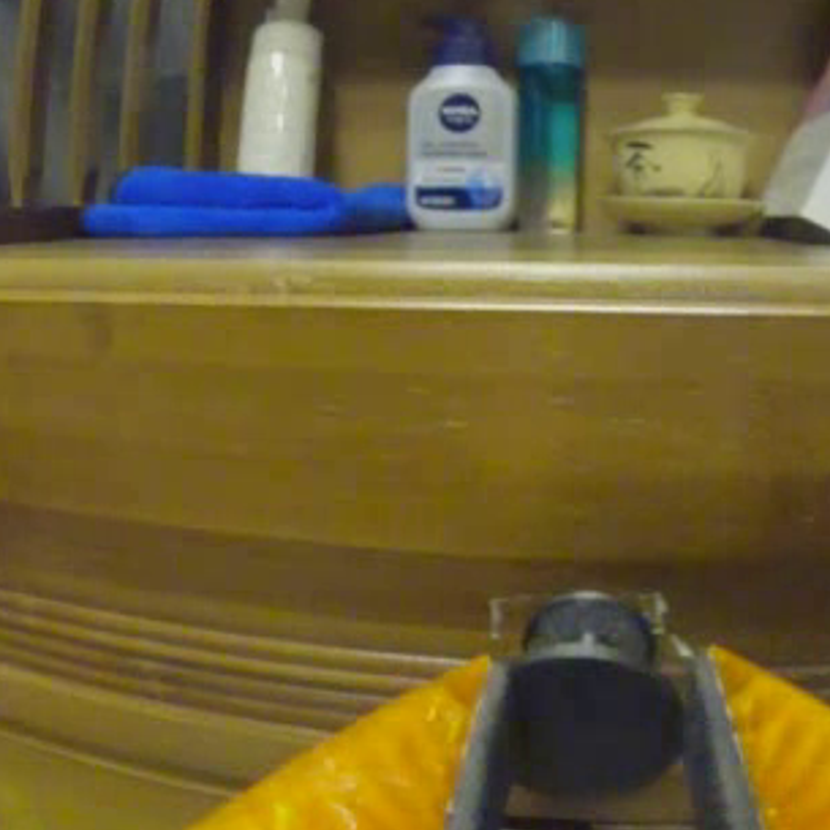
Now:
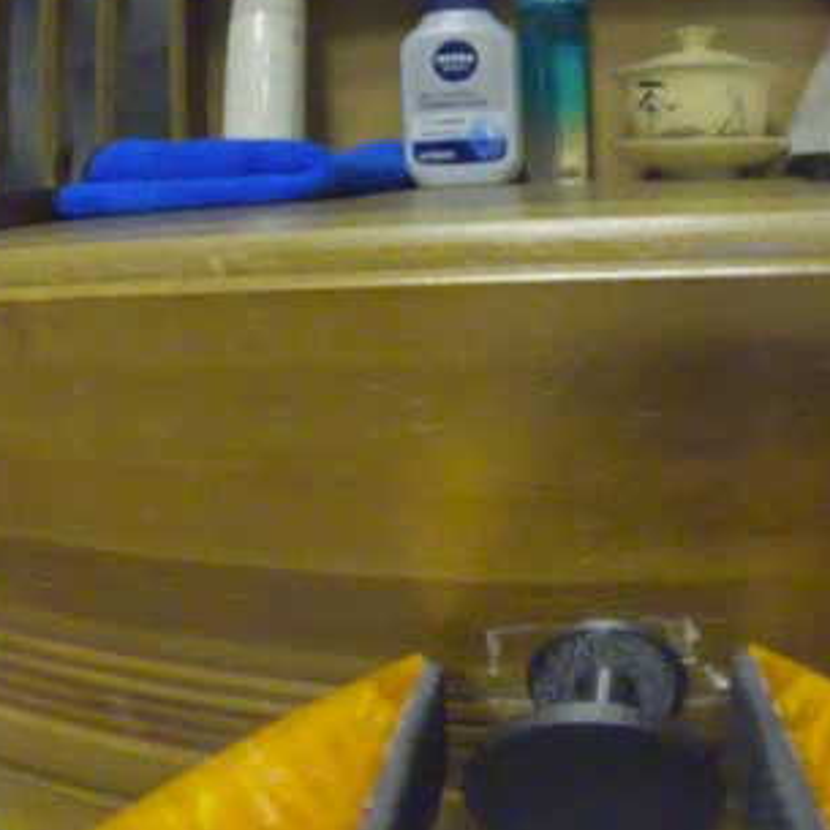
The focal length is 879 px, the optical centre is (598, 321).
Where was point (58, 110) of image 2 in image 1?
[88, 132]
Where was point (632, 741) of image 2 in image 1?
[613, 676]
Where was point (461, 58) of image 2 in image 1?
[465, 110]
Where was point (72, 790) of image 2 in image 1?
[78, 754]
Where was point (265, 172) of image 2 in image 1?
[283, 207]
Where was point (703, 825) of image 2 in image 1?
[667, 756]
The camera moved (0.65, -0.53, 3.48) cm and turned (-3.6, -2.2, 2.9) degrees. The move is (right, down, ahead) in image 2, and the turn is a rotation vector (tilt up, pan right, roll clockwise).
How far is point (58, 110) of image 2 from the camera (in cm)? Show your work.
Match in image 1: (88, 132)
Lens distortion: too large to triangulate
Depth ≈ 34.4 cm
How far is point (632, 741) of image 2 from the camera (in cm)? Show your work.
Match in image 1: (613, 676)
Lens distortion: too large to triangulate
Depth ≈ 10.4 cm
